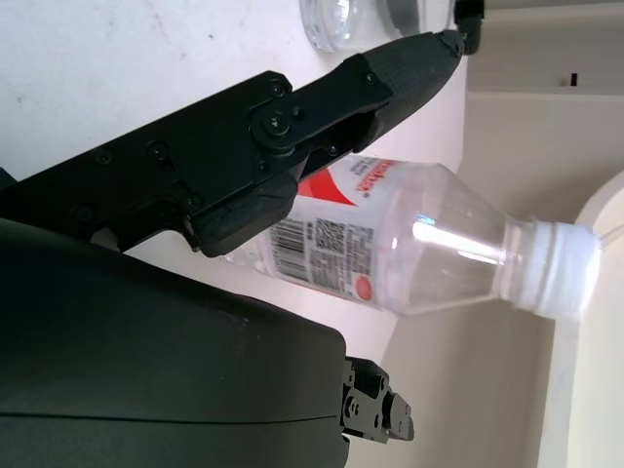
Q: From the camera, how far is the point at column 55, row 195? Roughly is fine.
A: About 0.07 m
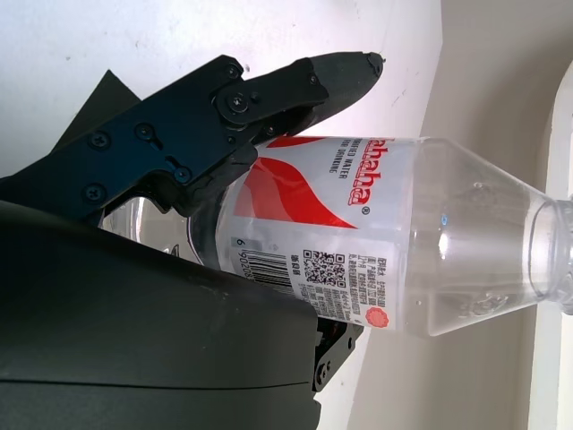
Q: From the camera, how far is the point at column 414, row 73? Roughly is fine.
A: About 0.72 m
